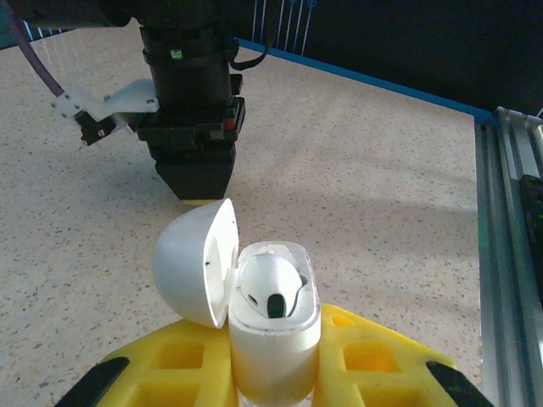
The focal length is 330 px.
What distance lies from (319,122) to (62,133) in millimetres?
318

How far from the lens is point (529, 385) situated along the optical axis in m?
0.236

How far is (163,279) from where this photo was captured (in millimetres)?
66

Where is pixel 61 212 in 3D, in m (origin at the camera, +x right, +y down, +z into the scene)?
(-0.187, 0.008, 0.291)

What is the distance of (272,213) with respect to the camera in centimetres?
32.1

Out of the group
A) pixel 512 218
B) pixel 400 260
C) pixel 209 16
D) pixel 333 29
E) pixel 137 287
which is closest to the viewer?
pixel 209 16

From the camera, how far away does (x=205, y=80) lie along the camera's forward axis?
229 mm

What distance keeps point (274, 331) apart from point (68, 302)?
0.752ft

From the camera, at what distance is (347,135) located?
1.452 feet

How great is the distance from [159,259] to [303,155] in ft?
1.119

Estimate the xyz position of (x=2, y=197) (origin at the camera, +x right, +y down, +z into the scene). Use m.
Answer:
(-0.243, -0.005, 0.296)

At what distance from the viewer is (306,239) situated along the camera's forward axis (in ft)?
0.991

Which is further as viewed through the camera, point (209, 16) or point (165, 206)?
point (165, 206)

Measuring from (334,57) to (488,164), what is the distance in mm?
335

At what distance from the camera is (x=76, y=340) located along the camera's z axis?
21.6cm

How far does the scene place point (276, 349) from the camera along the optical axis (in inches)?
2.47

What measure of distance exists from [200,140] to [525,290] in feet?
1.014

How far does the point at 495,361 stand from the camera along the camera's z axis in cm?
24.6

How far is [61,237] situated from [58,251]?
14 millimetres

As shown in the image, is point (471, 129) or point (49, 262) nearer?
point (49, 262)

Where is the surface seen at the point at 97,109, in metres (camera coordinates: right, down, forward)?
(-0.131, -0.070, 0.245)

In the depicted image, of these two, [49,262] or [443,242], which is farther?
[443,242]

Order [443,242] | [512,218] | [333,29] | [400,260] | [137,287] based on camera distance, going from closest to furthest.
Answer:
[137,287], [400,260], [443,242], [512,218], [333,29]
